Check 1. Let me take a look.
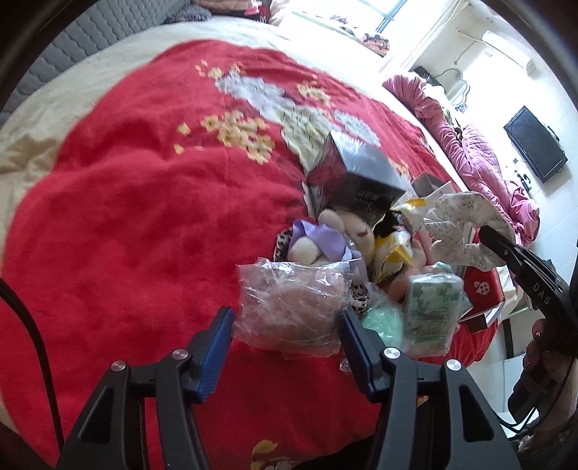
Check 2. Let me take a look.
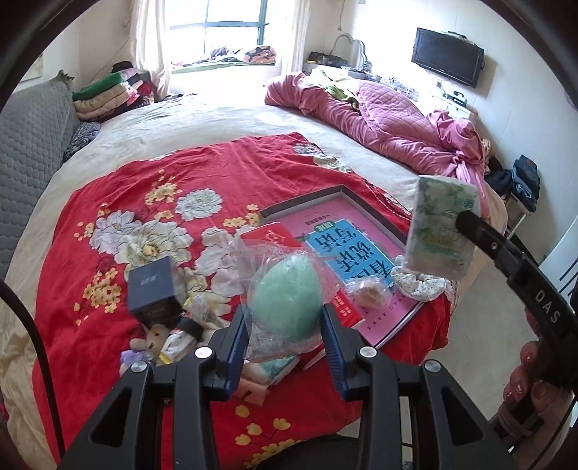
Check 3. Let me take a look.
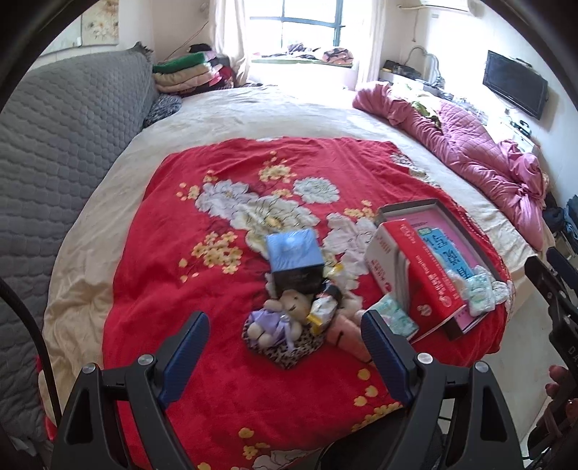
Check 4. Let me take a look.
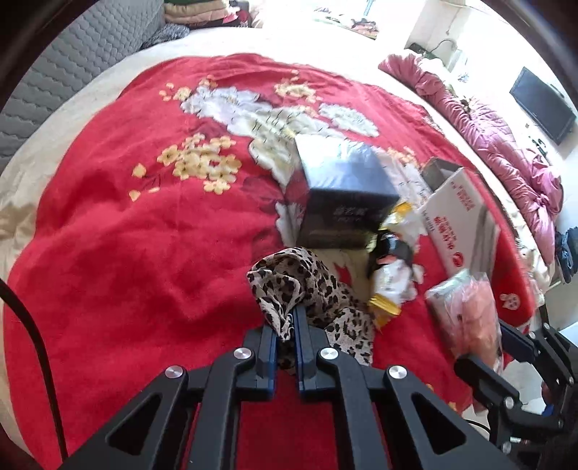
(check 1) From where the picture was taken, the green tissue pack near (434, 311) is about 16 centimetres away.
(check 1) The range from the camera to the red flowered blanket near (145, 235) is 14 centimetres.
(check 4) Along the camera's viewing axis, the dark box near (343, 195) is 15 centimetres out.
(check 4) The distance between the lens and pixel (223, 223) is 18 centimetres.
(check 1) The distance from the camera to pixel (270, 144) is 24 centimetres.
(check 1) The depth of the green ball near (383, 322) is 15 centimetres.
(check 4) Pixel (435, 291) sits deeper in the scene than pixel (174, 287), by 3 centimetres.
